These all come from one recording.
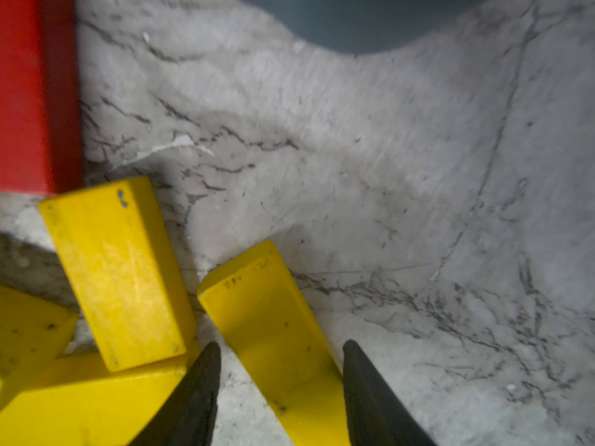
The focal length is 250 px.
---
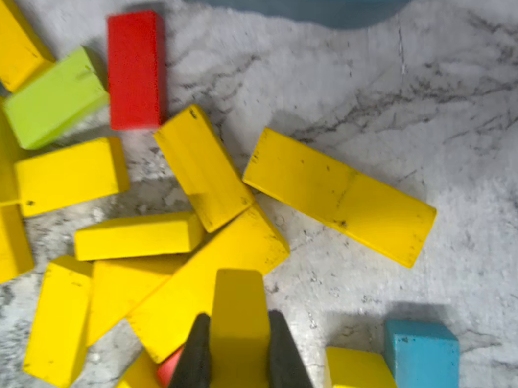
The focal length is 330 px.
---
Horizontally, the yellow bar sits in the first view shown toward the left.
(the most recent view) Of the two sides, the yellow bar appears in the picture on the right.
